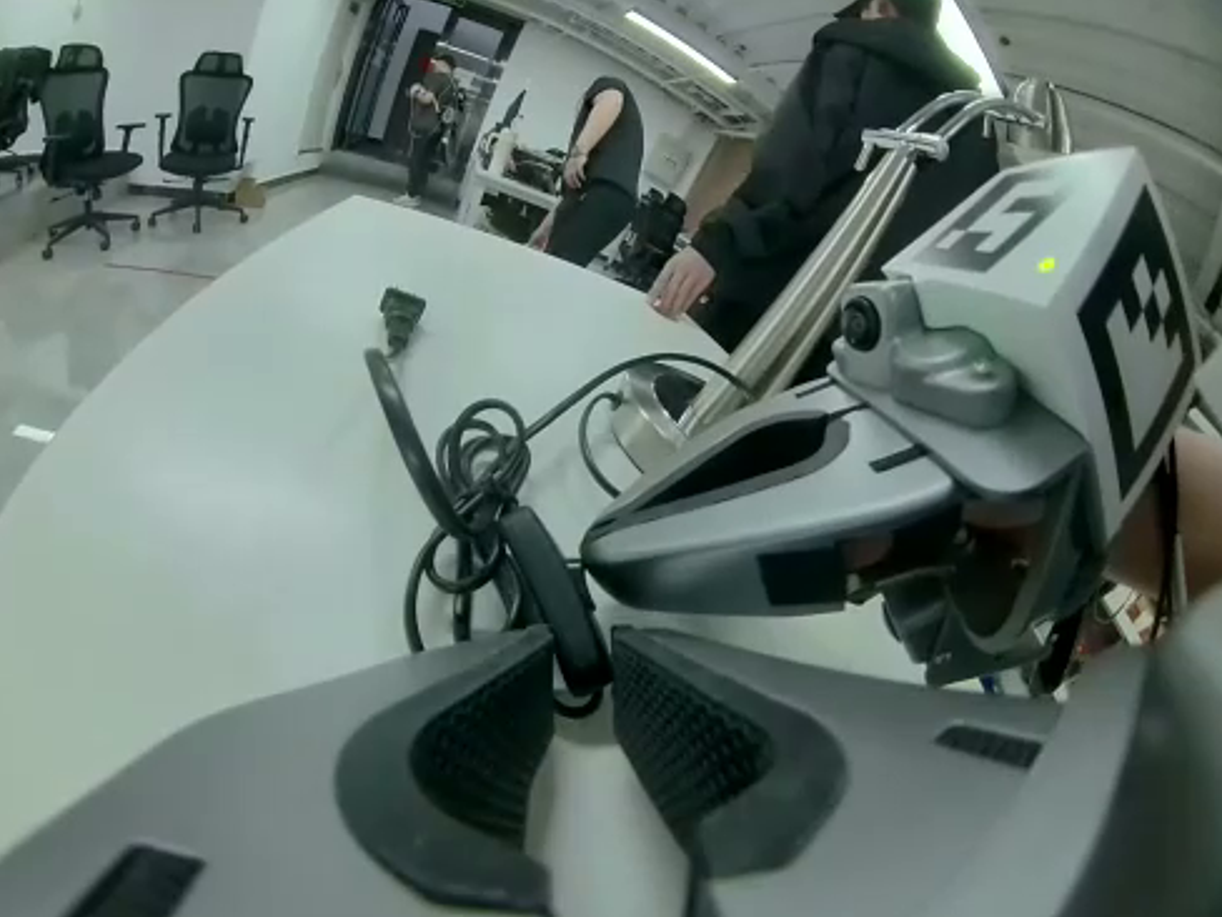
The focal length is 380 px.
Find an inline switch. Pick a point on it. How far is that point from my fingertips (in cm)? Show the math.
Where the fingertips would meet: at (600, 623), depth ≈ 11.0 cm
Inline switch: at (557, 585), depth ≈ 10.7 cm
Forward = object depth - fingertip depth = 10.7 - 11.0 = -0.3 cm
Right of the fingertips ≈ -1.3 cm
Down from the fingertips ≈ -1.4 cm
Straight-line distance = √(forward² + right² + down²) = √((-0.3)² + (-1.3)² + (-1.4)²) = 1.9 cm
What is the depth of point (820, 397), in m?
0.120
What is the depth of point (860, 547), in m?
0.073
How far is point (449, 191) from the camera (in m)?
3.514
